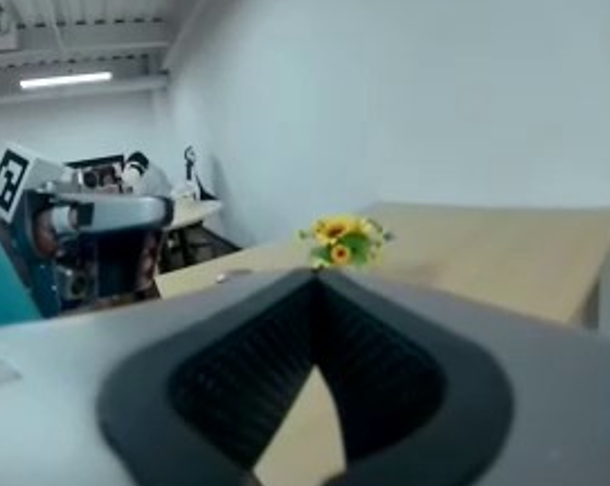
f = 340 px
Comparing the sunflowers at 345,239 and point 268,138, the more distant object is point 268,138.
From the sunflowers at 345,239 to point 10,21 it is 409.1 centimeters.
Point 10,21 sits 234.6 centimeters from the camera.
Measured from the camera, point 451,212 is 114.3 centimeters away.
Seen from the camera, point 525,154 lies at a depth of 91.1 centimeters.
Measured from the camera, point 149,235 is 30.0 centimeters away.
